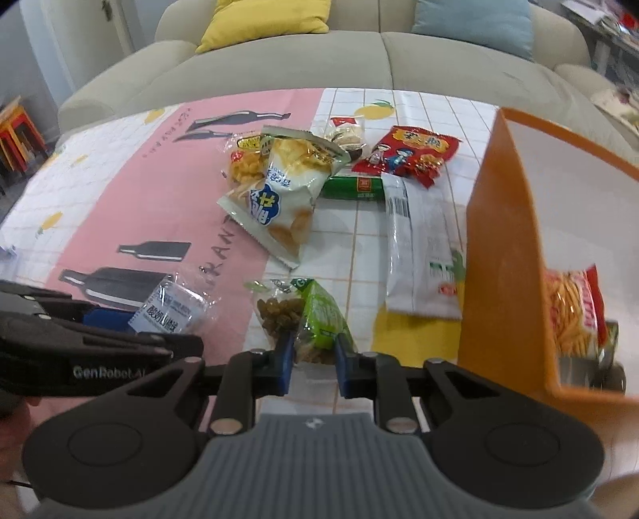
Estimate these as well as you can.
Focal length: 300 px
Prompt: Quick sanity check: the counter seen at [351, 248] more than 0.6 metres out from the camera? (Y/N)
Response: N.

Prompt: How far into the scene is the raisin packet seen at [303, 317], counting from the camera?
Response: 0.14 metres.

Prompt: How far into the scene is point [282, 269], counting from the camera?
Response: 0.25 metres.

